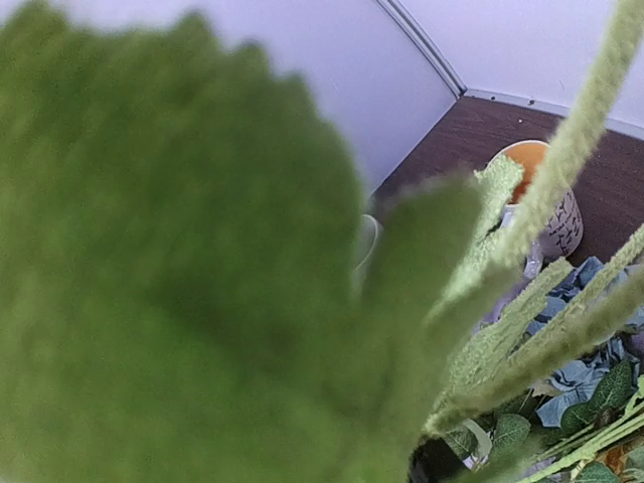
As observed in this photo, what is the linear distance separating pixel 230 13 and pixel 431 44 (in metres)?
0.414

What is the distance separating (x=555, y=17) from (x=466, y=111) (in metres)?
0.312

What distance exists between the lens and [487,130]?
545mm

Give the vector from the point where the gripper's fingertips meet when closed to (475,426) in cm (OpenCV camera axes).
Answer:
(12.6, 10.6, 15.2)

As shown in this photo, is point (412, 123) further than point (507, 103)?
Yes

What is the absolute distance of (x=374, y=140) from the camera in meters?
0.711

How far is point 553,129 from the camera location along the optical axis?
430mm

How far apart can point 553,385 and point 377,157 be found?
61.1cm

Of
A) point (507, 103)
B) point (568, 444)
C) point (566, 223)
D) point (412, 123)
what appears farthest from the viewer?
point (412, 123)

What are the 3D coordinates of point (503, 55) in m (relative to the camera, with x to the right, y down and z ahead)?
(0.305, -0.316, 0.475)

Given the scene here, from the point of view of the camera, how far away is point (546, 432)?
0.205 metres

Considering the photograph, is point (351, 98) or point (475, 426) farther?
point (351, 98)

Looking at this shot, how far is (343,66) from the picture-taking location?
62.8cm

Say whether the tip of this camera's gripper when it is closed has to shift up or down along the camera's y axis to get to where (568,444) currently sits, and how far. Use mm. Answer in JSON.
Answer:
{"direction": "down", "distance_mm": 117}

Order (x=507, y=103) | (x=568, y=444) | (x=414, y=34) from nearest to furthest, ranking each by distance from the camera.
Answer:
1. (x=568, y=444)
2. (x=507, y=103)
3. (x=414, y=34)

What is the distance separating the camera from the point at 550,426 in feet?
0.680

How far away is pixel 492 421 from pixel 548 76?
498 mm

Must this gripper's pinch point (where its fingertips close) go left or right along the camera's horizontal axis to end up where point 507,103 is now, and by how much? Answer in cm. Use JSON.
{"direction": "right", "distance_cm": 33.9}

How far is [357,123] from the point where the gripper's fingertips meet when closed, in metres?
0.667

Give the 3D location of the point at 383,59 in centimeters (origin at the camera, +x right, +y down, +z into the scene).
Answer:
(11.9, -37.7, 64.3)

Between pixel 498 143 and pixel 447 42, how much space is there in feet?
0.814

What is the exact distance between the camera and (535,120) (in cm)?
46.7

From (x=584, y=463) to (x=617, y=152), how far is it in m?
0.373

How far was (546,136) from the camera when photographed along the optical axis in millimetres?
434

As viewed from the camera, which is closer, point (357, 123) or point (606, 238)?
point (606, 238)

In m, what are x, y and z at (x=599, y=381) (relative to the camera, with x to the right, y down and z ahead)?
(0.215, 0.113, 0.193)

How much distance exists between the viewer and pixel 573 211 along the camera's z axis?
286 millimetres
